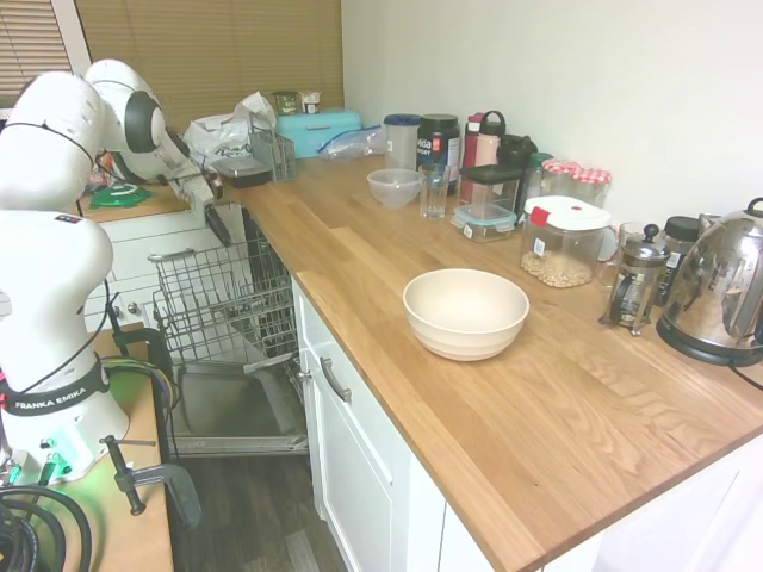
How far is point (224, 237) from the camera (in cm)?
123.5
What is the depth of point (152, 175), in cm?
116.6
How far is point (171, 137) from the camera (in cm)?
114.6
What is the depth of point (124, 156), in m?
1.044
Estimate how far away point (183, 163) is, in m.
1.225
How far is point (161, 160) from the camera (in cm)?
115.1
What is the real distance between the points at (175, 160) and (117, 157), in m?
0.159
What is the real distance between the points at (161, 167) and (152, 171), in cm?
2.4
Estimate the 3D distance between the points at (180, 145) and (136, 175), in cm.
13.1
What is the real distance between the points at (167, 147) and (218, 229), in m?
0.235
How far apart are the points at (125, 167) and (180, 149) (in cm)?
13.9
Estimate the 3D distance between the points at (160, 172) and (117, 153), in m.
0.161
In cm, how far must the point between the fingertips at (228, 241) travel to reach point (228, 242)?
2.3
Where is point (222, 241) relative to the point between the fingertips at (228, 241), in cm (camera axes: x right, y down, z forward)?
-2.3, -0.2, 1.8
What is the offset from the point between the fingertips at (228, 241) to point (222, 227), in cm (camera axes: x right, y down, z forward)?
-0.6, -3.6, -3.1
